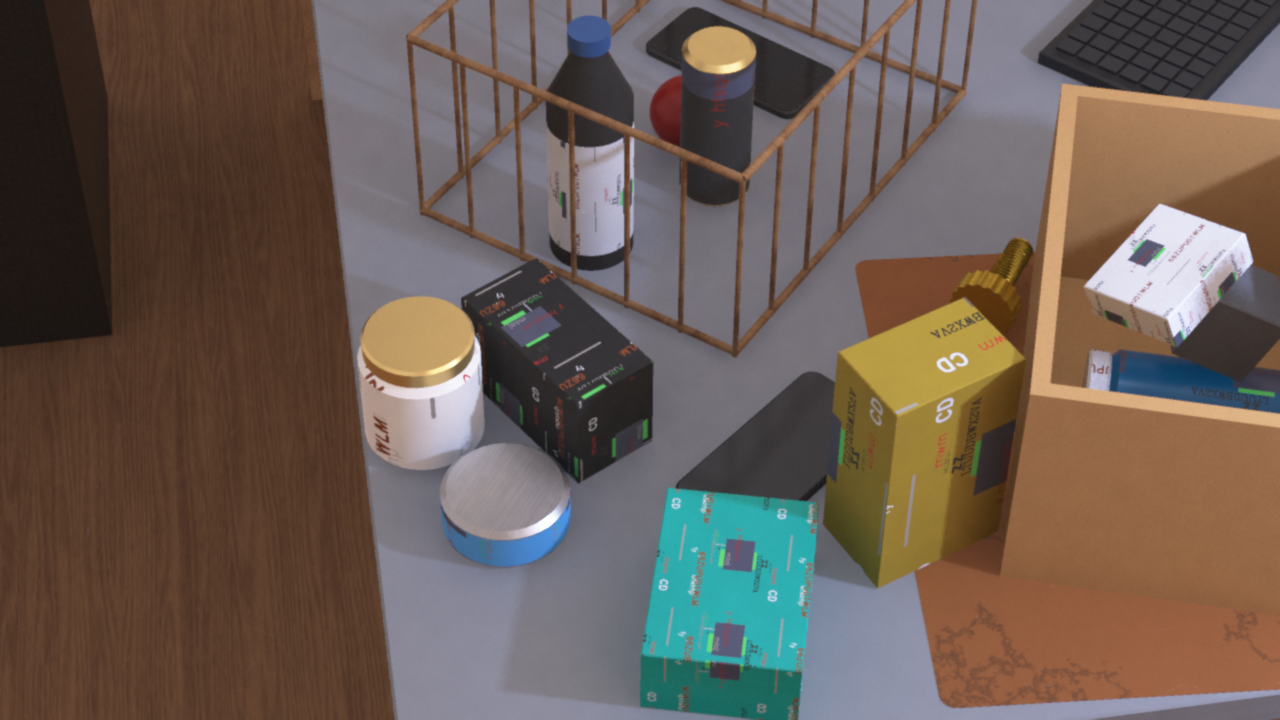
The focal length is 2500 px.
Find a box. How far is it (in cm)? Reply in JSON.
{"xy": [921, 440], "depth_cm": 153.0}
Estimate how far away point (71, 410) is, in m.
2.802
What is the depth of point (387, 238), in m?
1.848
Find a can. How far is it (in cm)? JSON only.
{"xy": [717, 110], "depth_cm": 180.4}
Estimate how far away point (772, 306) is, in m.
1.785
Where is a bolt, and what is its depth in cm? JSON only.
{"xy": [997, 286], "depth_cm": 174.9}
